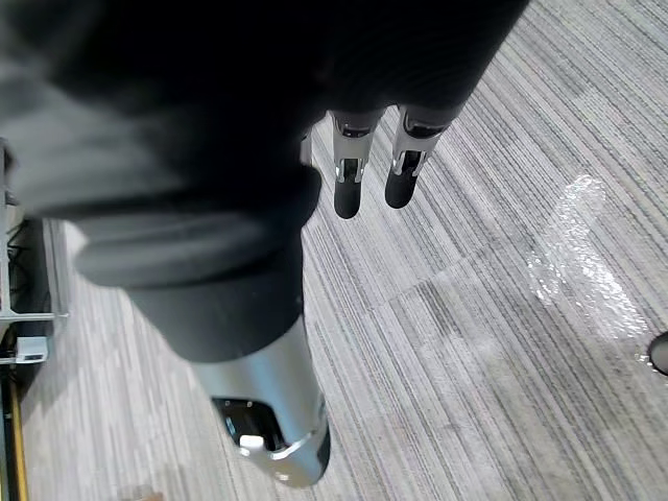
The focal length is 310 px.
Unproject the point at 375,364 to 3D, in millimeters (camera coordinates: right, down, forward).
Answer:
(94, 199, 615)

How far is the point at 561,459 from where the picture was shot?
45.0 centimetres

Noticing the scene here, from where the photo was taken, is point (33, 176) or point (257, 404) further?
point (257, 404)

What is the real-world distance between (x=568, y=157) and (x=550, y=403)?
37.9 centimetres

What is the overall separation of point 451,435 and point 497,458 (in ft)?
0.227

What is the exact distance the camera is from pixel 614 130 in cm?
47.0

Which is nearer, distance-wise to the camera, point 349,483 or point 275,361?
point 275,361

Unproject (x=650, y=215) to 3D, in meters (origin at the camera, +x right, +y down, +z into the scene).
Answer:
(0.448, -0.065, 0.434)

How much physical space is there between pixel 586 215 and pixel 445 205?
0.679 feet

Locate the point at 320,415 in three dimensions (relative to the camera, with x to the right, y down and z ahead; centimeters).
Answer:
(-0.2, 5.0, 10.3)

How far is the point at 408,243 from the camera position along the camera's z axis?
61.1cm

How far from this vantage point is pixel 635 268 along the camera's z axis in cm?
43.7

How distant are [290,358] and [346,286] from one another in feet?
1.938

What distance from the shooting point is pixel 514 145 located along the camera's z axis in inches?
21.45

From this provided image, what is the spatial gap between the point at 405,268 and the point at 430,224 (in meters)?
0.094

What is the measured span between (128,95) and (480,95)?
68.5 centimetres

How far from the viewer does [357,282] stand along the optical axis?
65.9 centimetres

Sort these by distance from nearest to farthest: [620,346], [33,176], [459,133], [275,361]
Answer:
[33,176] < [275,361] < [620,346] < [459,133]

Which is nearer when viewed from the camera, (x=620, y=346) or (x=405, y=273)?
(x=620, y=346)

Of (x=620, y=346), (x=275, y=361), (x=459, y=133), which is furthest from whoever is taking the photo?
(x=459, y=133)

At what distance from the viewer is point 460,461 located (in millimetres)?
511

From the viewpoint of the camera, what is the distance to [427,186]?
611 millimetres

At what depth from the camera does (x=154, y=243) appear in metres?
0.062
